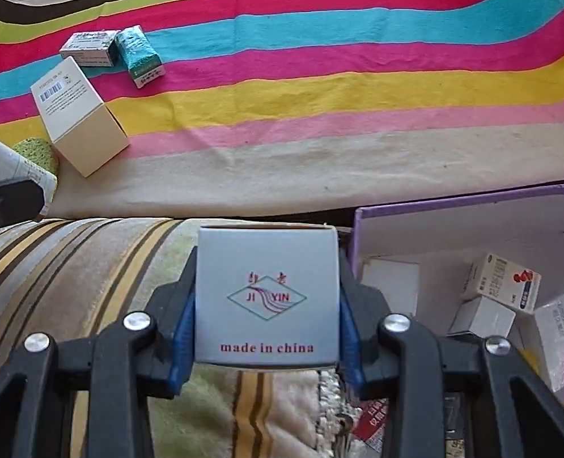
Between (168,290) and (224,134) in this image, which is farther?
(224,134)

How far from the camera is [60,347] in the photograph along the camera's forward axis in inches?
2.83

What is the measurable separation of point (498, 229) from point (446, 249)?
5.3 cm

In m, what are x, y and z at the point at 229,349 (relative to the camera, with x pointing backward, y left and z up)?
(-0.088, 0.013, -0.032)

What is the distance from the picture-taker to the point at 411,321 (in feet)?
0.271

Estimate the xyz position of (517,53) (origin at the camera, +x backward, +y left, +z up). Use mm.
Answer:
(-270, -252, 169)

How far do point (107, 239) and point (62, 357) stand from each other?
11.9cm

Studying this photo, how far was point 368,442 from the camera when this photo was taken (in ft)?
0.781

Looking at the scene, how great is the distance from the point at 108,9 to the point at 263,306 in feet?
1.536

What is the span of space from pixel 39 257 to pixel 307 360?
0.514 feet

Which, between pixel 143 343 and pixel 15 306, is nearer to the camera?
pixel 143 343

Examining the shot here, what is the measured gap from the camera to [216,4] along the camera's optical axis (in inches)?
13.15

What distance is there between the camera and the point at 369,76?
10.71 inches

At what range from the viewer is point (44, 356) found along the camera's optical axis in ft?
0.207

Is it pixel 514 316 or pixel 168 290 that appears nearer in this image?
pixel 168 290

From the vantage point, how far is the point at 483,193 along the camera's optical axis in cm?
22.8

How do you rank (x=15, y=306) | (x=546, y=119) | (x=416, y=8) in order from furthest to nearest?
(x=416, y=8), (x=546, y=119), (x=15, y=306)

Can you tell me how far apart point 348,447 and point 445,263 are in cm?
21.0

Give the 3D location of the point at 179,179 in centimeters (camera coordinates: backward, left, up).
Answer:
(-24.4, 7.4, 3.4)

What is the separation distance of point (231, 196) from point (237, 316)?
15.5 cm

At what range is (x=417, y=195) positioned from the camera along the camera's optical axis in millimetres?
228

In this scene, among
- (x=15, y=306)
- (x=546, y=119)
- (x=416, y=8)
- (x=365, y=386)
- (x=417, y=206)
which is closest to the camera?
(x=365, y=386)

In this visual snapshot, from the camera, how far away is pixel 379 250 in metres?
0.286
